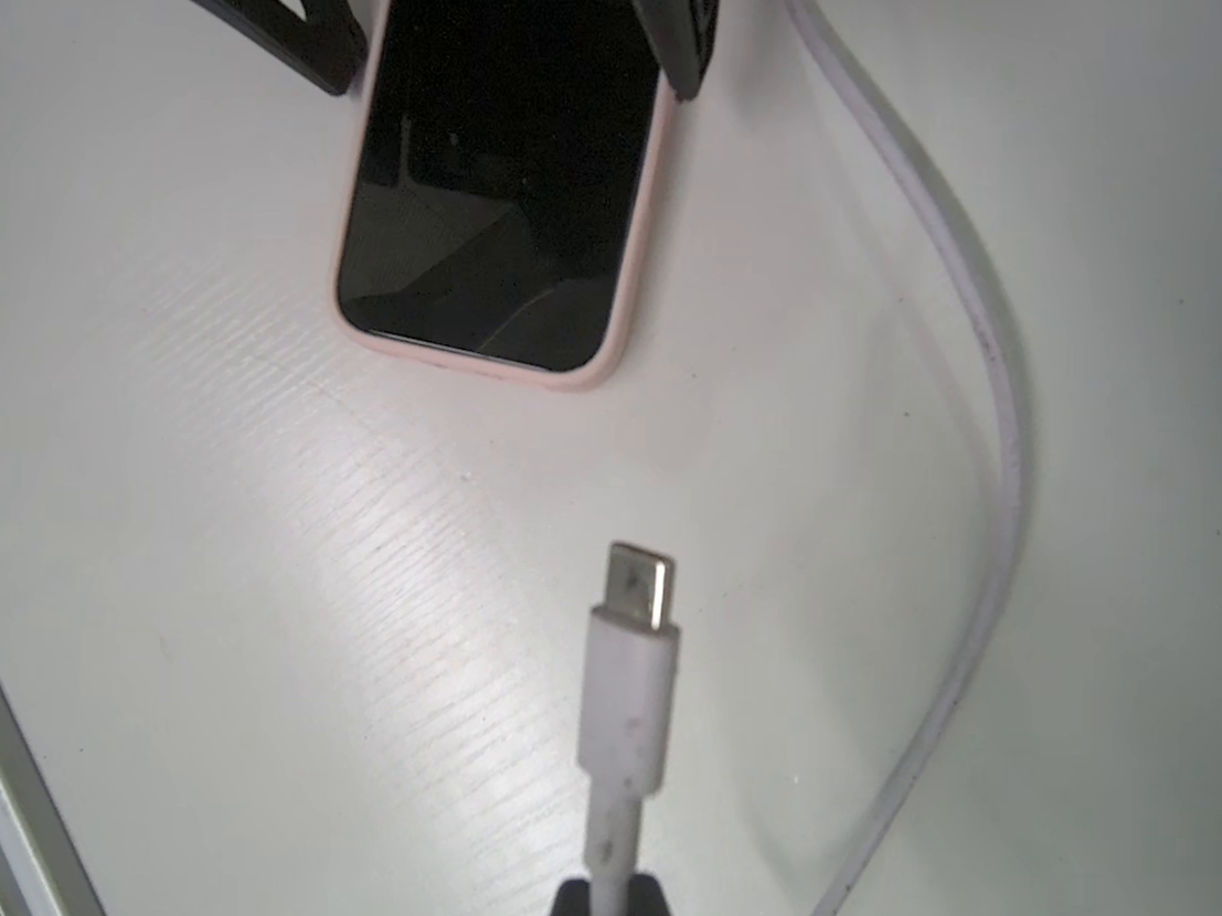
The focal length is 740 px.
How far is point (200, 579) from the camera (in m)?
0.204
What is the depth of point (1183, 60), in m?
0.167
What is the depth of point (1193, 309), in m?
0.165
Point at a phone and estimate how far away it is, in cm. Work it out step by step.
Pixel: (518, 100)
Endpoints: (372, 82), (662, 137)
Size in pixels = √((662 - 372)² + (137 - 82)²) = 295 px
Real size ≈ 7.7 cm
Depth = focal length × real size / size in pixels = 740 × 7.7 / 295 = 19.3 cm
